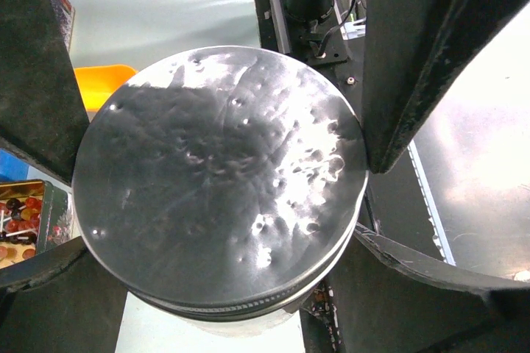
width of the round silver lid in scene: 7.9cm
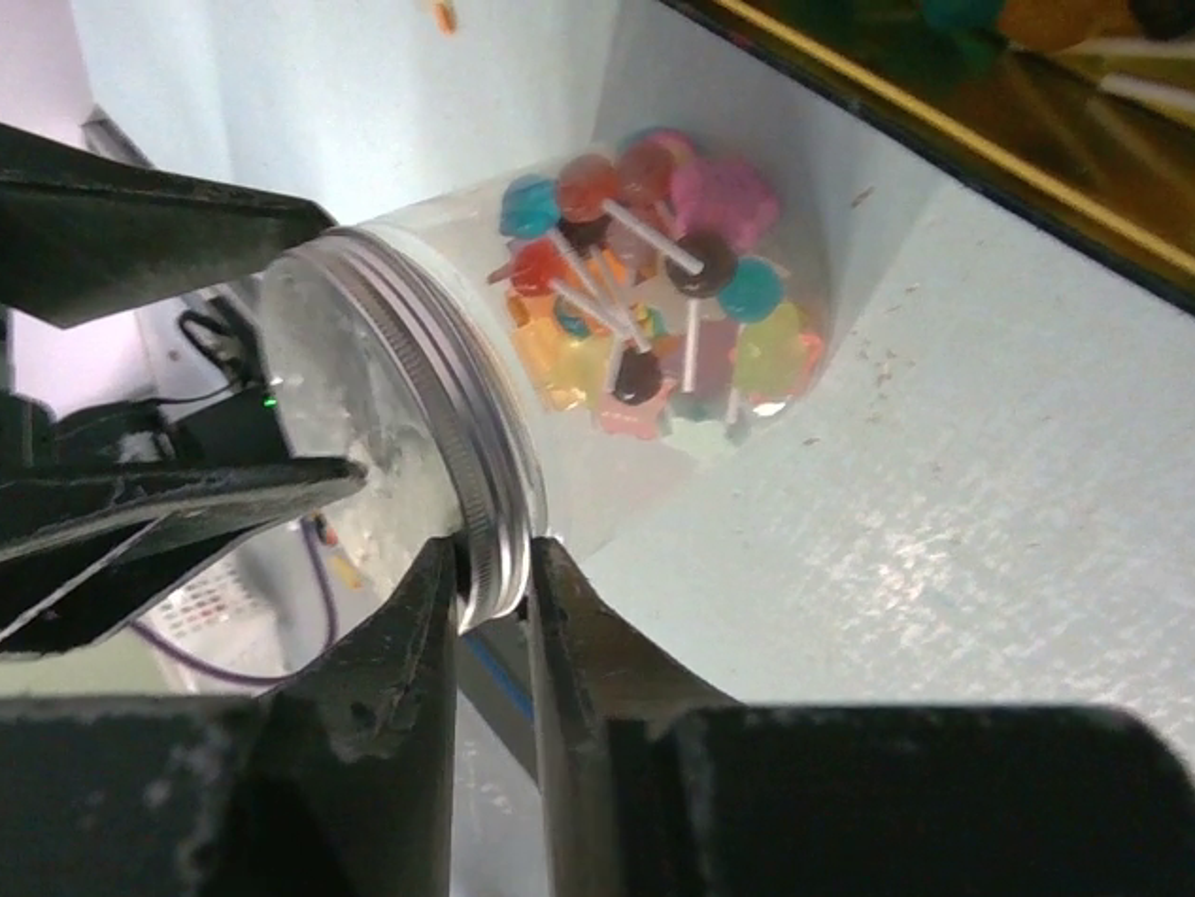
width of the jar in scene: 7.4cm
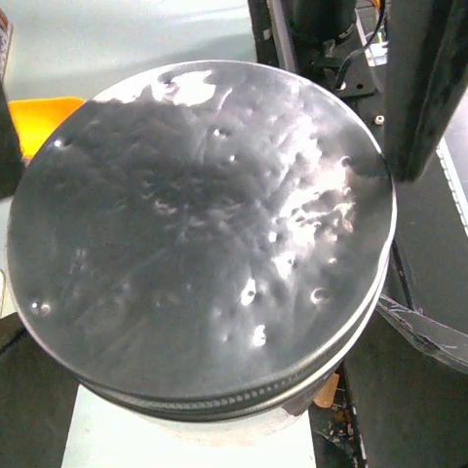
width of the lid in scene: 7.8cm
